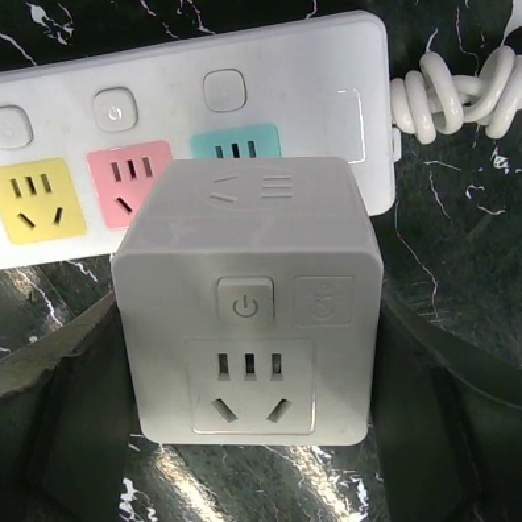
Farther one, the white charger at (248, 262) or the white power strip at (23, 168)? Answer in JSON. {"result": "white power strip"}
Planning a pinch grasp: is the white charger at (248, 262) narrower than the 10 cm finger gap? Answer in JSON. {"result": true}
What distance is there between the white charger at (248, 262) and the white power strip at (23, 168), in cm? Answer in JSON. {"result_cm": 13.3}
